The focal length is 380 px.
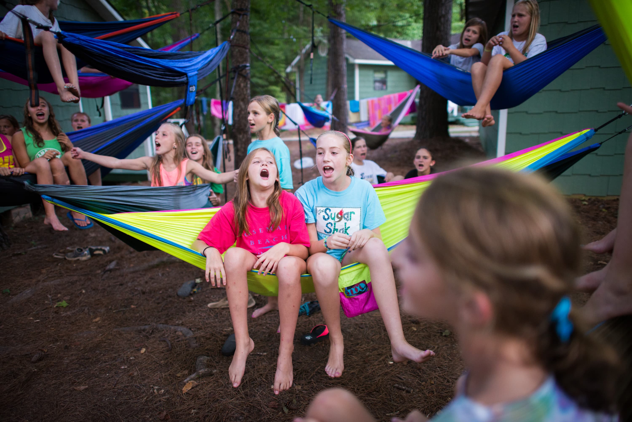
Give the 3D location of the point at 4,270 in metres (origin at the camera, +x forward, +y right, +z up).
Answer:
(2.89, -2.37, -0.45)

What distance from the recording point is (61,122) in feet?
16.4

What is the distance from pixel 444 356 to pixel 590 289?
34.4 inches

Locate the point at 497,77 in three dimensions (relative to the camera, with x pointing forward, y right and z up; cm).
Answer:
(251, 119, 88)

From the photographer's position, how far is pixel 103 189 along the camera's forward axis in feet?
6.81

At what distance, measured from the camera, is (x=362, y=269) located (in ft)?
5.57

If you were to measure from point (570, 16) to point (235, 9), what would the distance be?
132 inches

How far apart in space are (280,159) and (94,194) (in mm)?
1090

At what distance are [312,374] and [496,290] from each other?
1331 mm

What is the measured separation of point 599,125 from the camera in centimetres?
402

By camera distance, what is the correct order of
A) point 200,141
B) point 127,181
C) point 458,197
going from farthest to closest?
1. point 127,181
2. point 200,141
3. point 458,197

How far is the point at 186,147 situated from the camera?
295 centimetres

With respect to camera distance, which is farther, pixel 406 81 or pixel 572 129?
pixel 406 81

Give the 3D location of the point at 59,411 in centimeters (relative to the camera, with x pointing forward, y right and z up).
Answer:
(149, -100, -78)

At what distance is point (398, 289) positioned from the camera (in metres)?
2.67

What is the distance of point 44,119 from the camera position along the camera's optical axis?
3.17m

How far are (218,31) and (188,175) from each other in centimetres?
1266

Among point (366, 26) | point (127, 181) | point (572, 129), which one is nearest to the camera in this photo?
point (572, 129)

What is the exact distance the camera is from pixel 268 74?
15906 millimetres

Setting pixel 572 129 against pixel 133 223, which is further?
pixel 572 129

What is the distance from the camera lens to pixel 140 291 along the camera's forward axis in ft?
8.54

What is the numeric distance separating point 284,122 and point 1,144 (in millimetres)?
8199

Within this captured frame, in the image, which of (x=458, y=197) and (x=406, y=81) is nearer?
(x=458, y=197)
